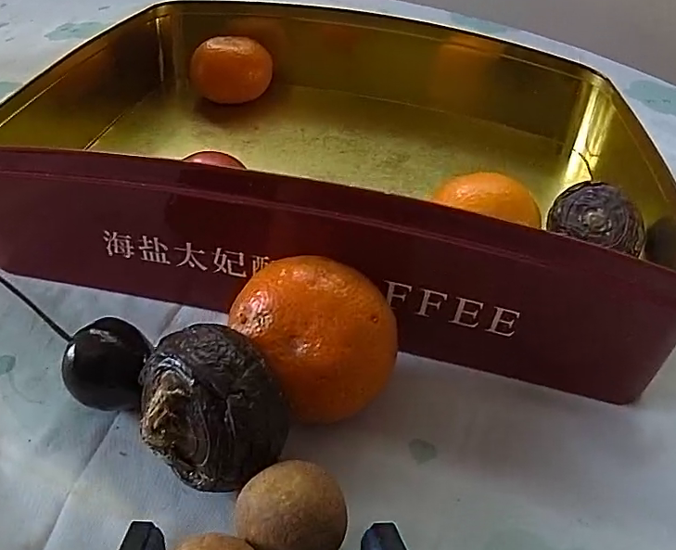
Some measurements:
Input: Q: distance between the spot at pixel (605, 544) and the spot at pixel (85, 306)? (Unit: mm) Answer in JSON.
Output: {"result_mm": 169}
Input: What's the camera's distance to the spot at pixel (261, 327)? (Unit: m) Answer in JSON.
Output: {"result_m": 0.130}
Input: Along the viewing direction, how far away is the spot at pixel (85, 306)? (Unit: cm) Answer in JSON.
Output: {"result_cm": 17.0}
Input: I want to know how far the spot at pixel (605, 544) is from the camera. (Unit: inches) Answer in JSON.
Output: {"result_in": 5.0}
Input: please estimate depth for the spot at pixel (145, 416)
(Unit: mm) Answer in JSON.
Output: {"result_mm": 113}
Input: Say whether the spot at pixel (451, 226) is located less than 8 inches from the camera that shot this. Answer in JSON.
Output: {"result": true}
